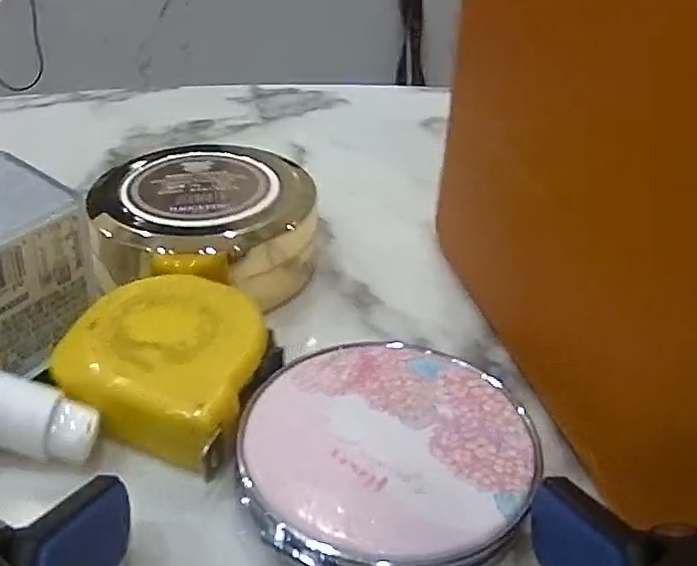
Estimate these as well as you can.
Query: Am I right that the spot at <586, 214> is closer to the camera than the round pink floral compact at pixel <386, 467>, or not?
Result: No
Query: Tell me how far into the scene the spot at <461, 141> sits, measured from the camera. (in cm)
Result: Approx. 23 cm
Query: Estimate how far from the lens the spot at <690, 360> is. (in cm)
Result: Approx. 13 cm
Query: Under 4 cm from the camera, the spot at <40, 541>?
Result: No
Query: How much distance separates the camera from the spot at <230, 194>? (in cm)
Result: Approx. 23 cm
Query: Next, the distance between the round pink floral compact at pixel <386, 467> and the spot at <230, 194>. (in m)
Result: Approx. 0.11 m
